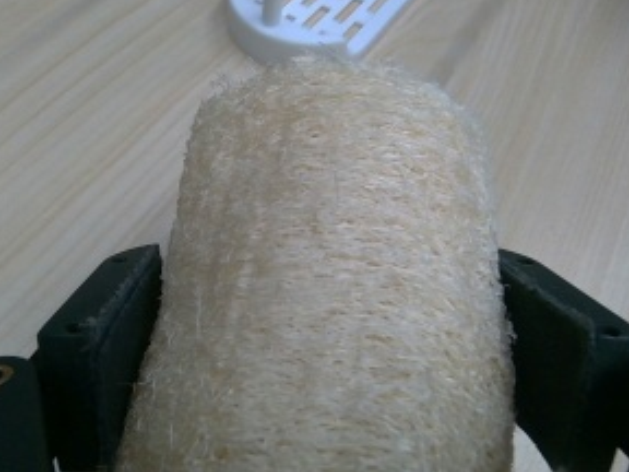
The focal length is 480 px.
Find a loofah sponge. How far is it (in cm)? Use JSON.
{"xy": [324, 302], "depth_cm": 6.3}
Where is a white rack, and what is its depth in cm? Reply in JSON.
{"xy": [324, 12], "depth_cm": 22.0}
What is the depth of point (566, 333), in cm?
7.0
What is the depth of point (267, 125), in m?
0.079
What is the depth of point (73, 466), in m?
0.069
